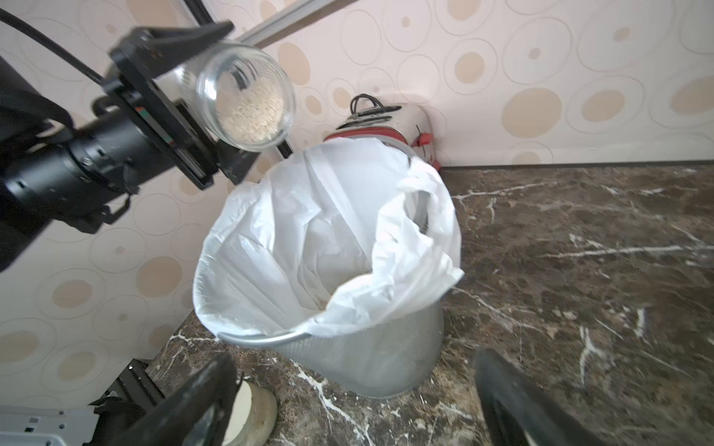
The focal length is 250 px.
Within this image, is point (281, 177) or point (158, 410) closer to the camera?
point (158, 410)

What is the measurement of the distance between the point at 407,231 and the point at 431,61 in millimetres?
512

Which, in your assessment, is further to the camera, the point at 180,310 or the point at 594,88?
the point at 180,310

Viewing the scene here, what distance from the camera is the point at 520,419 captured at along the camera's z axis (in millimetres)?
70

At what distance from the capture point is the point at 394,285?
167 millimetres

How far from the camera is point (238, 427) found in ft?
1.17

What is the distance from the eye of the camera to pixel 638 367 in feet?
0.98

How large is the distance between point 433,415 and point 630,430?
208 millimetres

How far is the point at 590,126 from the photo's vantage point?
1.617 ft

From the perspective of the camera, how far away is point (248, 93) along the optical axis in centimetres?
21.1

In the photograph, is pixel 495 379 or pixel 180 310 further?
pixel 180 310

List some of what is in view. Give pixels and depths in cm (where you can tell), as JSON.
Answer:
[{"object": "red toaster", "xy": [385, 123], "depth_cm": 53.9}, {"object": "loose beige lid", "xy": [247, 409], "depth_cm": 36.9}, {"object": "open clear glass jar", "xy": [247, 97]}, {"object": "grey bin", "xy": [366, 366], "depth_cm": 29.1}]

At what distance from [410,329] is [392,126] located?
0.39 m

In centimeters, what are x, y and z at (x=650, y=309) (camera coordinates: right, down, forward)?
(38.6, 10.8, 32.6)

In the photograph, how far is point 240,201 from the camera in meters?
0.32

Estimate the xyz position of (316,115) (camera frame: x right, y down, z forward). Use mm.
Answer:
(-126, -315, 795)

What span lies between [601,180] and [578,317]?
27.8cm

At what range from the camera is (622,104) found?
1.469 feet
